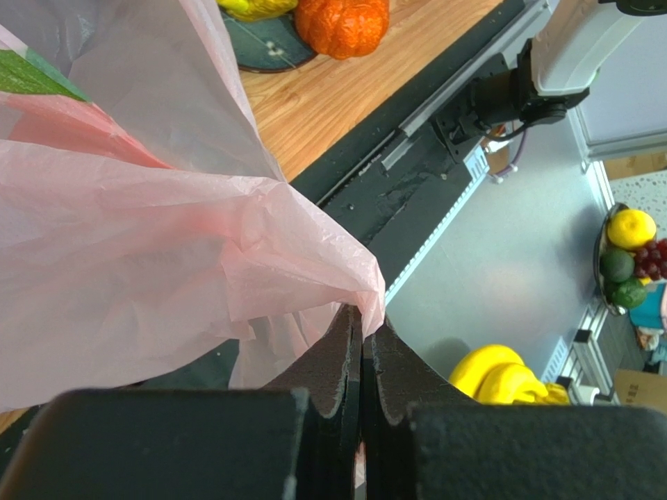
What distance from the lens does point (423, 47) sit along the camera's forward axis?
1.747 ft

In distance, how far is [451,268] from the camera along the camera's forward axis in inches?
21.73

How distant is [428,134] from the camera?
53.3 cm

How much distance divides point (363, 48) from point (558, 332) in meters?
0.595

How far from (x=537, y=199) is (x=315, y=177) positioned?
1.402 feet

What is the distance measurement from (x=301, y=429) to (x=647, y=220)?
3.102 ft

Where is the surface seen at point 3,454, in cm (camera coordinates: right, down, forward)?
(-19.6, 12.2, 27.9)

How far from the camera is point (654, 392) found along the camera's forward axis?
9.090 ft

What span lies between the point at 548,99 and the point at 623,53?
35.5 centimetres

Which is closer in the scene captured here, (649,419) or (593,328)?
(649,419)

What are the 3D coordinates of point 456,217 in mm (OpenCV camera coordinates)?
(156, -41, 560)

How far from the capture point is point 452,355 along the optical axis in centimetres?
55.0

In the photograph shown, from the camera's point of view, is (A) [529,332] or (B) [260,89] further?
(A) [529,332]

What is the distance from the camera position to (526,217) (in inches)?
26.53

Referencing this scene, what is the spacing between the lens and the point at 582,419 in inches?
1.28

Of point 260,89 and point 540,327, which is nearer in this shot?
point 260,89

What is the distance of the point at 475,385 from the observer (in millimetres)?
513

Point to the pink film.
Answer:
[123,229]
